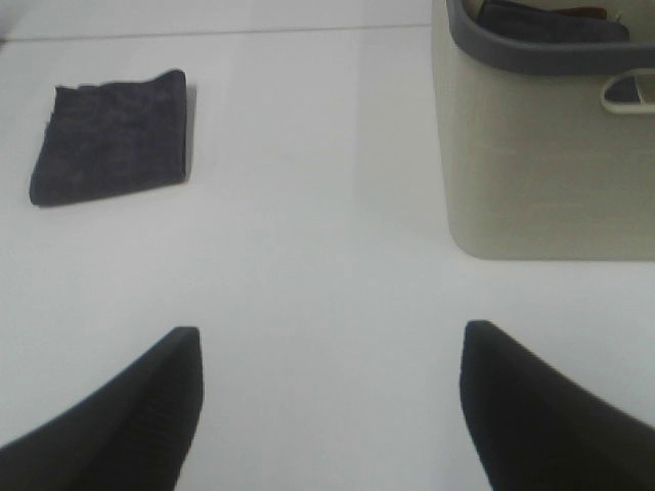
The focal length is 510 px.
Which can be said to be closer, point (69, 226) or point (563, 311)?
point (563, 311)

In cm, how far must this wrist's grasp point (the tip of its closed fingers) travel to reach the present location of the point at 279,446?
26.7

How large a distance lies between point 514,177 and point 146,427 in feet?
0.995

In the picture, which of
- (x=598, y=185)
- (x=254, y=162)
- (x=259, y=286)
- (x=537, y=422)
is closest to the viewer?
(x=537, y=422)

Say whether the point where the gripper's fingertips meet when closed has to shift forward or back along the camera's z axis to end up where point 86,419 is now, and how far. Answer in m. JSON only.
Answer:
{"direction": "back", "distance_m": 0.042}

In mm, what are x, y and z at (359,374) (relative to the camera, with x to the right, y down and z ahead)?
(24, 110, 384)

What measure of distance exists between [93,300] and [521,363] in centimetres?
42.3

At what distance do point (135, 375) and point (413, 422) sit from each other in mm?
302

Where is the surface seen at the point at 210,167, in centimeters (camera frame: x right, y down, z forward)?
(-12.4, -6.4, 54.0)

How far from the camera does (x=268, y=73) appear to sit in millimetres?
640

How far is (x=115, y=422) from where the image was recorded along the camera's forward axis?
0.253ft

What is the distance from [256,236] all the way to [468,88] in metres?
0.243

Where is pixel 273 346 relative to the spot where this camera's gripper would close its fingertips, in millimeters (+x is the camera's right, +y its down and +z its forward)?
(-43, 62, 284)

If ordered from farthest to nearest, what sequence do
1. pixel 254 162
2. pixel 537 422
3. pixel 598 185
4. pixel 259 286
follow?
pixel 254 162 → pixel 259 286 → pixel 598 185 → pixel 537 422

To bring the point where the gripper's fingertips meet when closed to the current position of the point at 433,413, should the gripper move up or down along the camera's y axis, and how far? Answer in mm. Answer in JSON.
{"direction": "down", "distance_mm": 99}

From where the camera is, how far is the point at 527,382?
0.293 ft

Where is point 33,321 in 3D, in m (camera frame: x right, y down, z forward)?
(-0.247, 0.079, 0.434)

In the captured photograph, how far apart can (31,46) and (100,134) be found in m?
0.262

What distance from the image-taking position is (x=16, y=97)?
63.7 cm

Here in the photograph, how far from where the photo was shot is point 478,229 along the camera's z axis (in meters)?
0.390

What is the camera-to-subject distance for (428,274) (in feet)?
1.424

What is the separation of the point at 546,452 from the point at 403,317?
1.089 feet

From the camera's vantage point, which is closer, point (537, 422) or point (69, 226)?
point (537, 422)

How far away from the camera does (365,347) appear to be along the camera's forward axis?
1.303ft

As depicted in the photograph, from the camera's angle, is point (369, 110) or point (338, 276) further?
point (369, 110)

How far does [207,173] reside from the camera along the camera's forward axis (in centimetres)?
53.5

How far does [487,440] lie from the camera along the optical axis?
0.106 metres
